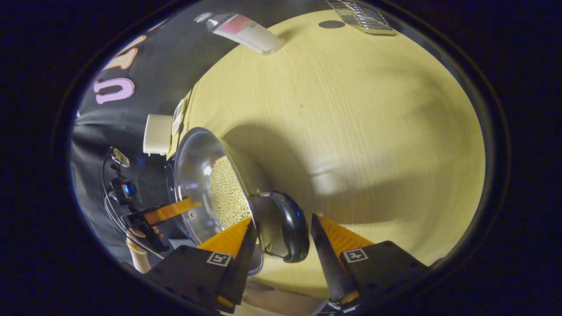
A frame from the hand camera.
<question>what is the distance from camera to the spot at (329, 155) minus the distance to the spot at (376, 168)
A. 1.8 cm
B. 3.0 cm</question>
<answer>B</answer>
<question>Looking at this photo, would you say the spot at (255, 234) is nearer to the camera than the spot at (228, 187)?
A. Yes
B. No</question>
<answer>A</answer>
<question>Is the spot at (176, 114) at less than 39 cm from the camera?
A. No
B. Yes</question>
<answer>A</answer>
<question>From the viewpoint of this shot, is the spot at (257, 197) under 8 cm away?
A. Yes
B. No</question>
<answer>B</answer>
